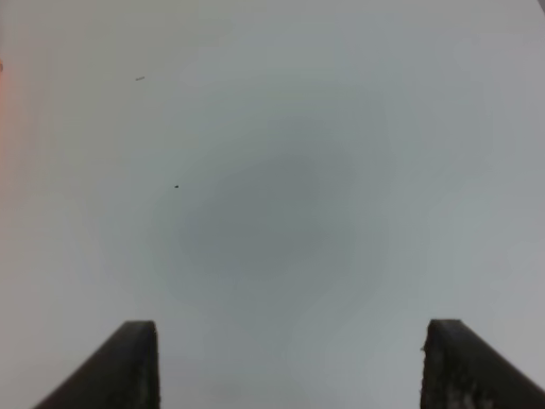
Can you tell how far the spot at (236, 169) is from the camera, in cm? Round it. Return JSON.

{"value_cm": 48}

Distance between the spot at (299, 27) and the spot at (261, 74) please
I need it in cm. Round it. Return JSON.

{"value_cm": 7}

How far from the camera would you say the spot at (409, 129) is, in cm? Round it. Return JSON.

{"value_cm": 49}

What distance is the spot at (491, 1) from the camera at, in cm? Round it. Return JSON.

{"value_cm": 57}

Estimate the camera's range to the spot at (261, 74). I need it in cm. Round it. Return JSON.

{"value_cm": 53}

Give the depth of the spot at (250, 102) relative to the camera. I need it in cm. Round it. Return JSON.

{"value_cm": 52}

